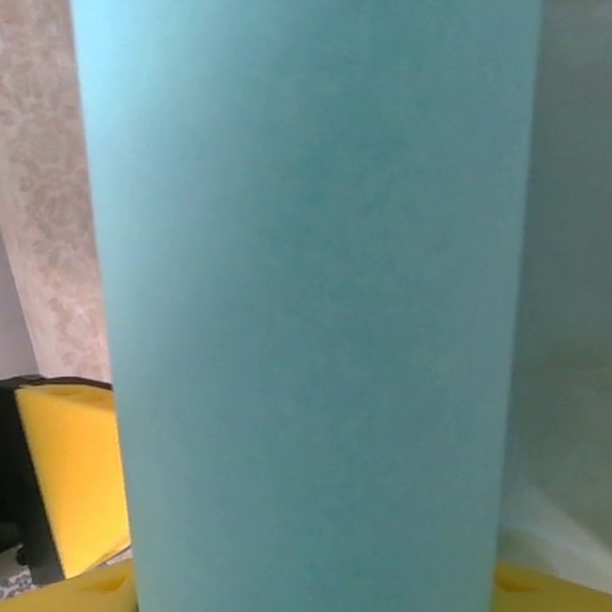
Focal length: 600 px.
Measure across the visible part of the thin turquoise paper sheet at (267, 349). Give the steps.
Physical span ≈ 3.6 cm
Edge pixels: (111, 349), (511, 349)
Apparent span = 511 − 111 = 400 px
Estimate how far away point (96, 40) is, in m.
0.045
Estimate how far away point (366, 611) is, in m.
0.053
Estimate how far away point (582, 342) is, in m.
0.091
